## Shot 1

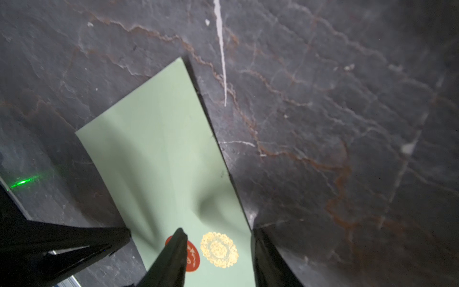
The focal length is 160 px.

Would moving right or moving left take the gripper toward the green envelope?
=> left
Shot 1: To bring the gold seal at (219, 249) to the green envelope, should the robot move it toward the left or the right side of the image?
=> left
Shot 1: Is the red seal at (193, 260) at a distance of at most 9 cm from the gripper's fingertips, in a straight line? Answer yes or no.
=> Yes.
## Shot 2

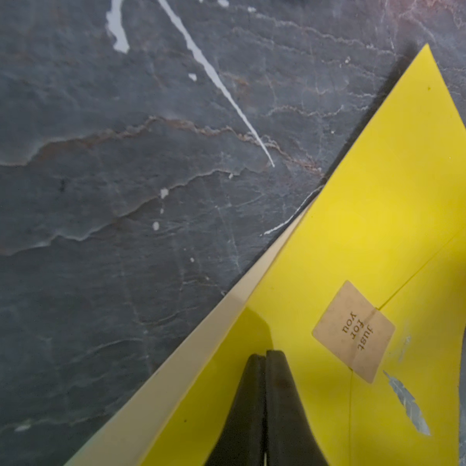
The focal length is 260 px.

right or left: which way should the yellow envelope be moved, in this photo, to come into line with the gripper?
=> left
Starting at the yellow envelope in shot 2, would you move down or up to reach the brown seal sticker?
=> down
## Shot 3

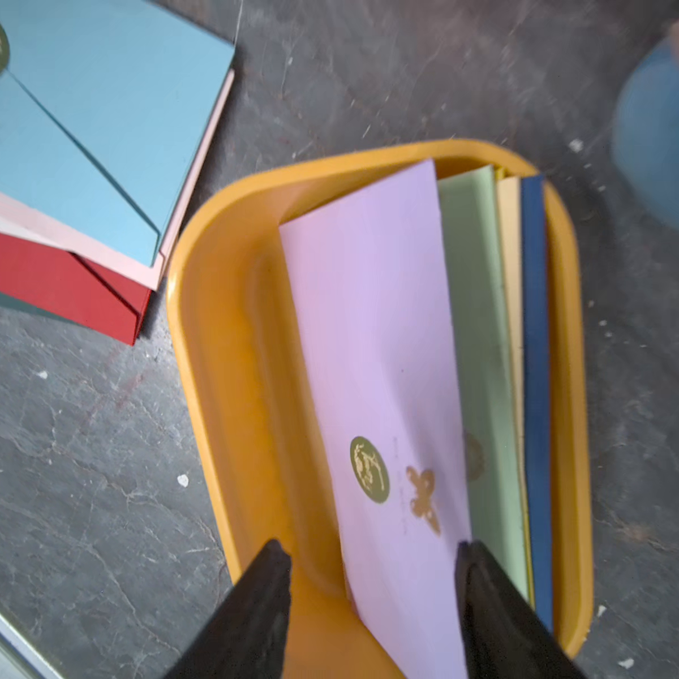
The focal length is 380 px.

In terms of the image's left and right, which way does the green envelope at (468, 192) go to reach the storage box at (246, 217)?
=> left
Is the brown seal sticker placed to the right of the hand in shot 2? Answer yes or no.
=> Yes.
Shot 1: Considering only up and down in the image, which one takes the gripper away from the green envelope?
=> down
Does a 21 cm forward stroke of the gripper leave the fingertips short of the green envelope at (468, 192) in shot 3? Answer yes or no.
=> No.
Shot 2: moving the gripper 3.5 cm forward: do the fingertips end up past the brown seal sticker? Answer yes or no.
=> Yes.
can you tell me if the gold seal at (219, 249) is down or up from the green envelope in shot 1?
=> down
